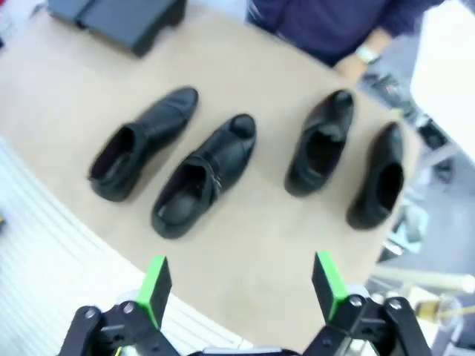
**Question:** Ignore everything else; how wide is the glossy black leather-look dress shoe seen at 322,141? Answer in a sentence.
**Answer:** I'd estimate 77 mm.

